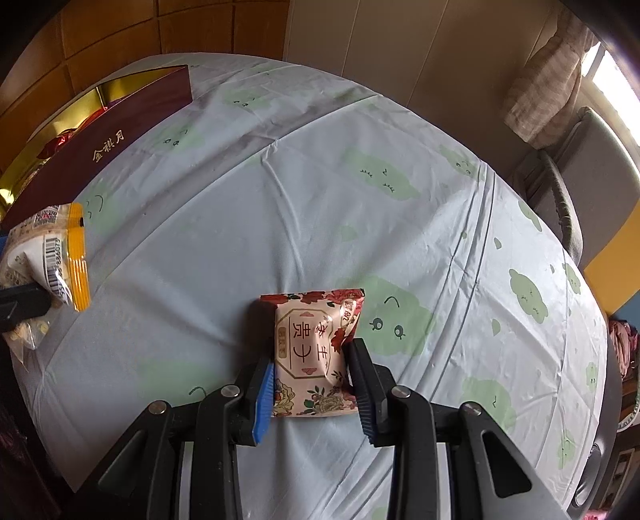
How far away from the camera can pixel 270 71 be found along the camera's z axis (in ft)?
0.899

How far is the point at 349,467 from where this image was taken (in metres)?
0.097

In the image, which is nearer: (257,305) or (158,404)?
(158,404)

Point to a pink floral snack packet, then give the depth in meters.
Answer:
(315, 352), 0.099 meters

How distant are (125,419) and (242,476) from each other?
0.224 feet

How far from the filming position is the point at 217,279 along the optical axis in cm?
12.8

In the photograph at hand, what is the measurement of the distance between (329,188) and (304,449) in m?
0.166

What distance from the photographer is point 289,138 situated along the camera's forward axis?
0.623ft

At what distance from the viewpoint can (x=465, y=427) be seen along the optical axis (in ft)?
0.181

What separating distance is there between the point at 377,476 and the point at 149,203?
226 mm

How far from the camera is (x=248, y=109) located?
210 millimetres

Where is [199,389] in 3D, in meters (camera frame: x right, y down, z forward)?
(-0.056, 0.054, 0.103)

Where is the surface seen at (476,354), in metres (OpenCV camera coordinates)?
(0.110, 0.051, 0.136)

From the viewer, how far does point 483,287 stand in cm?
15.9

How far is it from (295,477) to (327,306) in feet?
0.289

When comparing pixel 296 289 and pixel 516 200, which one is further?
pixel 516 200

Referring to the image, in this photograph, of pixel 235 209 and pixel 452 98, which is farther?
pixel 452 98

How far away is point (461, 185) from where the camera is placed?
0.208m
